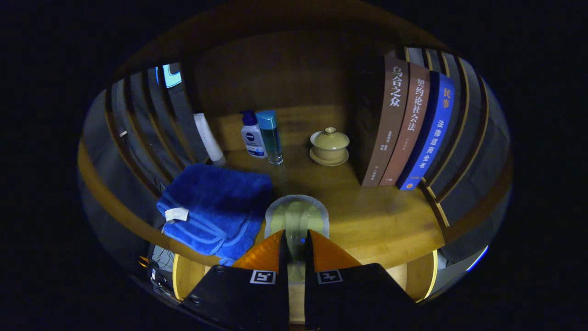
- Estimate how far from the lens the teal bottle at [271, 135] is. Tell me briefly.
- The z-distance from the camera to the teal bottle at [271, 135] is 29 cm.
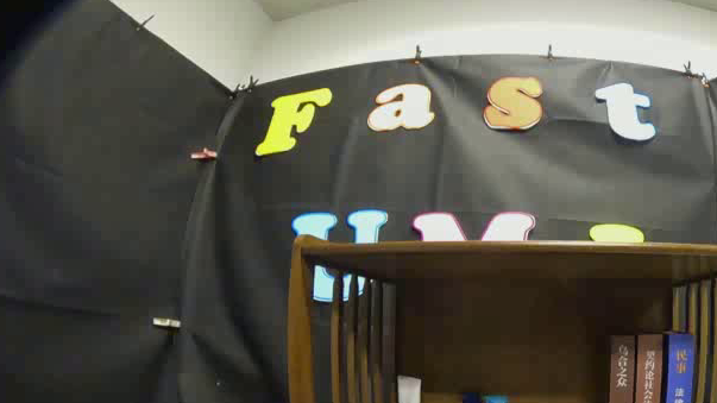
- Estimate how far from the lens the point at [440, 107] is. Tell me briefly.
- The z-distance from the camera to the point at [440, 107] is 130 cm.
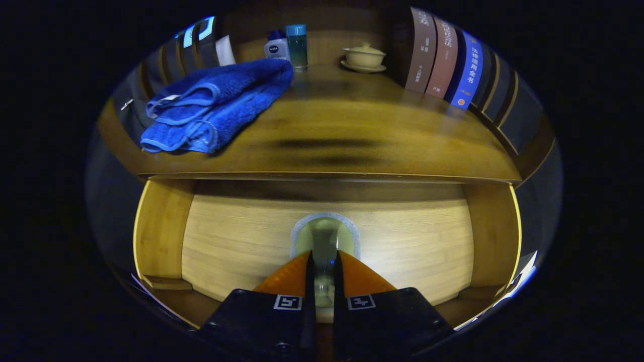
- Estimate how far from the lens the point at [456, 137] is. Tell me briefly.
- The z-distance from the camera to the point at [456, 137] is 12 cm.
